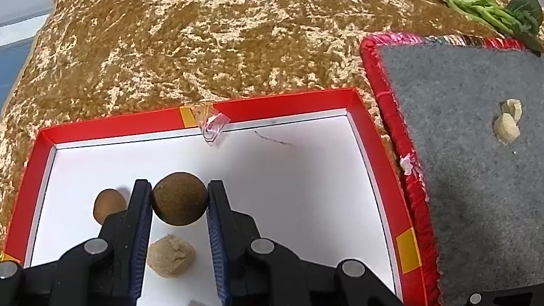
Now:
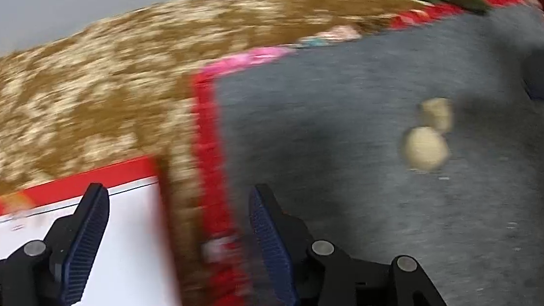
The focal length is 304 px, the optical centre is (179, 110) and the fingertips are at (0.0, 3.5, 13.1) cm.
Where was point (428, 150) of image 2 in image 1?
[511, 128]
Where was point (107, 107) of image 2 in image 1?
[282, 47]
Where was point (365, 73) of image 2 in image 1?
[470, 71]
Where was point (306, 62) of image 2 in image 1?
[437, 52]
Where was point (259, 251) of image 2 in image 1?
[430, 171]
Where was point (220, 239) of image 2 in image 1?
[409, 159]
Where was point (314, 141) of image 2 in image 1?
[448, 106]
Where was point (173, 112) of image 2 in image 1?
[348, 63]
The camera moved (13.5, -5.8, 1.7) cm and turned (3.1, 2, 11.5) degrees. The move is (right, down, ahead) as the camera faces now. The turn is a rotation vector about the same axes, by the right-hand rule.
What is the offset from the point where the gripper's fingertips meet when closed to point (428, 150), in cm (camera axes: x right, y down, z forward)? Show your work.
Match in image 1: (511, 128)
Lens distortion: too large to triangulate
Depth by eye ≈ 13.2 cm
Right of the camera ≈ 14.7 cm
Down from the camera ≈ 2.3 cm
From the fingertips = (right, down, depth) - fingertips = (14.7, 2.3, 13.2) - (0.0, 3.5, 13.1) = (14.7, -1.2, 0.1) cm
Between the fingers? no
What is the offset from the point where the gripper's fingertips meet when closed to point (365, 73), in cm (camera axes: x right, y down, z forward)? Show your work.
Match in image 1: (470, 71)
Lens distortion: too large to triangulate
Depth by eye ≈ 18.7 cm
Right of the camera ≈ 13.4 cm
Down from the camera ≈ -2.7 cm
From the fingertips = (right, down, depth) - fingertips = (13.4, -2.7, 18.7) - (0.0, 3.5, 13.1) = (13.4, -6.2, 5.6) cm
Between the fingers? no
